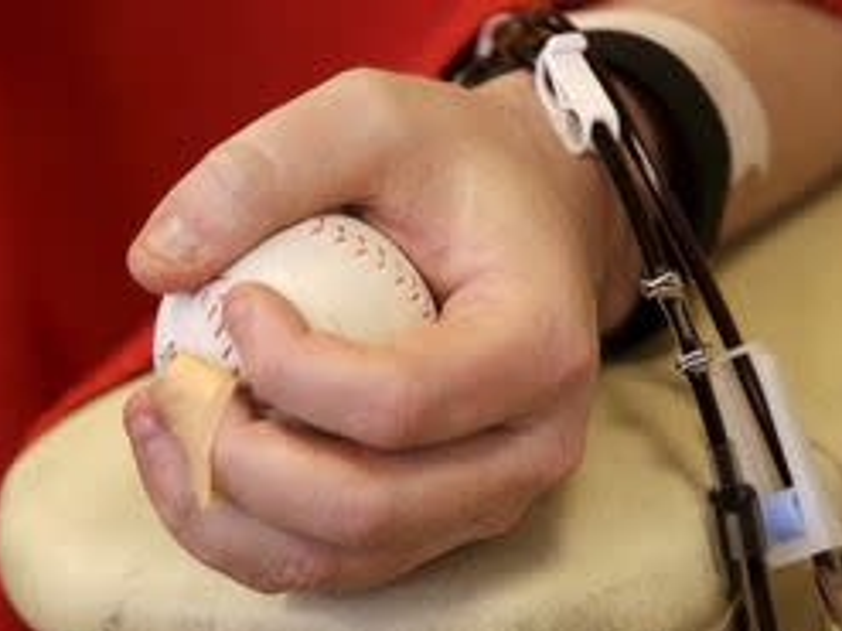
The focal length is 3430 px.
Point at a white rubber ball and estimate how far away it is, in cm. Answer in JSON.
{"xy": [308, 281], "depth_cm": 70.0}
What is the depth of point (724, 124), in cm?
83.6
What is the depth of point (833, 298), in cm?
83.6
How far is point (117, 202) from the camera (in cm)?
92.1
